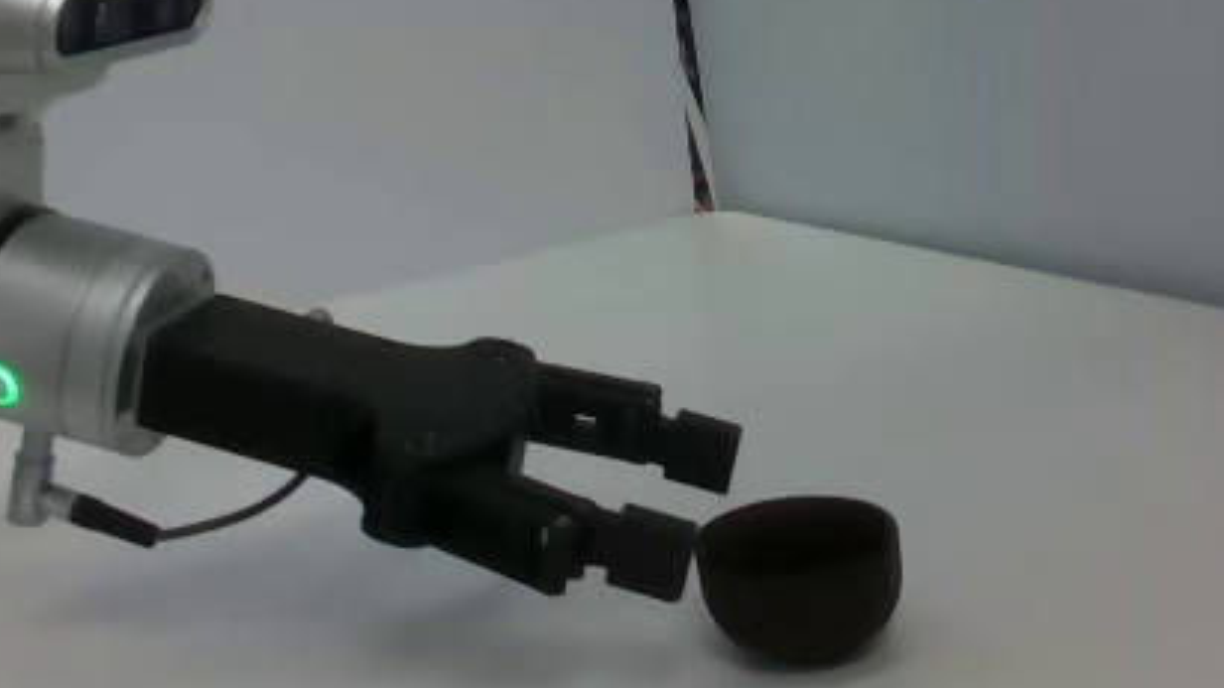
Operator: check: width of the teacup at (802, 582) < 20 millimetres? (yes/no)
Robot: no
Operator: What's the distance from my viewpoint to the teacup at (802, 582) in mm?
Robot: 425
